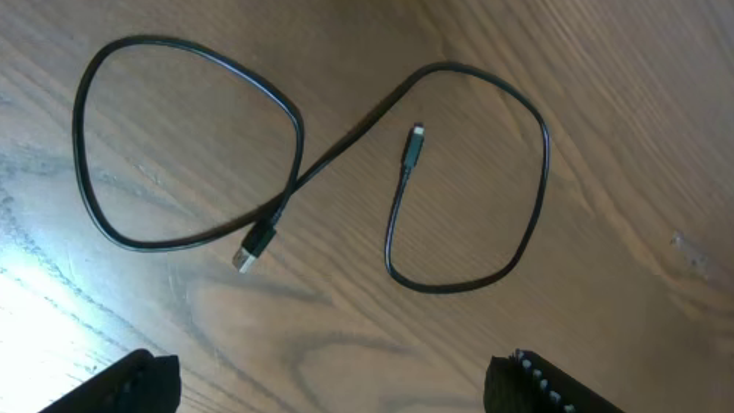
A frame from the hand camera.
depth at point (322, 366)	13.3 inches
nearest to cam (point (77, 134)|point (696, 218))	point (77, 134)
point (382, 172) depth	12.9 inches
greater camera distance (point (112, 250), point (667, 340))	point (667, 340)
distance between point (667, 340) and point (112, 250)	20.4 inches
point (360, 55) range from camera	12.1 inches
